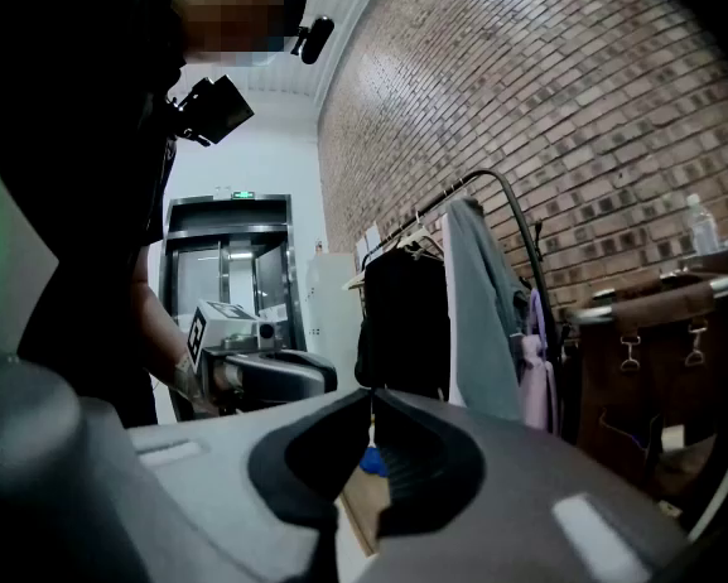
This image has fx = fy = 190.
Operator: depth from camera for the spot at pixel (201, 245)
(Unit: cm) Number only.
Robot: 233.5
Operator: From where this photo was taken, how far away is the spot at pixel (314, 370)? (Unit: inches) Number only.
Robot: 6.0
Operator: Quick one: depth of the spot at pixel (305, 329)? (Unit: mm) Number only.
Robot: 2512
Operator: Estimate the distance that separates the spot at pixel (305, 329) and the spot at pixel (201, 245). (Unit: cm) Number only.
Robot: 203.7
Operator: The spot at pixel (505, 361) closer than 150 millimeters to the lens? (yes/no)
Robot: No
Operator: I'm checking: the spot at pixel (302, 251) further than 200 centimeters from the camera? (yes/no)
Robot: Yes
